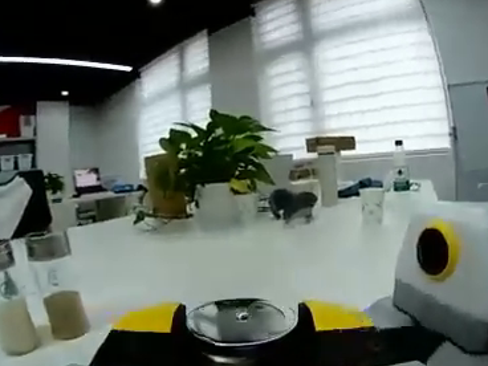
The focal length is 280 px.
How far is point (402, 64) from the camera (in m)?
1.83
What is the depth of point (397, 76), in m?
1.87
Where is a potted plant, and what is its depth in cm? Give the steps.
Location: (216, 158)
Opposite edges: (184, 195), (255, 119)
Span in pixels = √((255 - 184)² + (195 - 119)²) = 104 px
Physical span ≈ 33.0 cm
Distance = focal length × physical span / span in pixels = 280 × 33.0 / 104 = 88.8 cm
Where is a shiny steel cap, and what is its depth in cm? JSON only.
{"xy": [45, 247], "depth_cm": 23.3}
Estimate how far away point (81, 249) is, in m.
0.63
